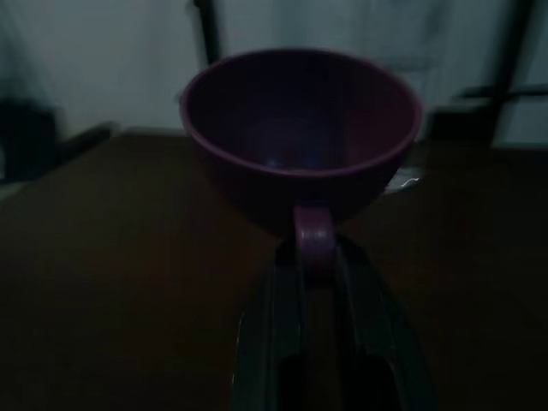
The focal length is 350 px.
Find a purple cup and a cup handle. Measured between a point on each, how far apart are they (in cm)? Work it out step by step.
Purple cup: pixel (303, 173), depth ≈ 9.4 cm
Cup handle: pixel (314, 229), depth ≈ 9.3 cm
Difference across the image ≈ 1.5 cm
Depth difference = 9.4 - 9.3 = 0.1 cm
Total distance = √(difference across the image² + depth difference²) = √(1.5² + 0.1²) = 1.5 cm
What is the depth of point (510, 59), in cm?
92.7
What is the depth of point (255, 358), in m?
0.069
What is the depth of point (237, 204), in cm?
11.8
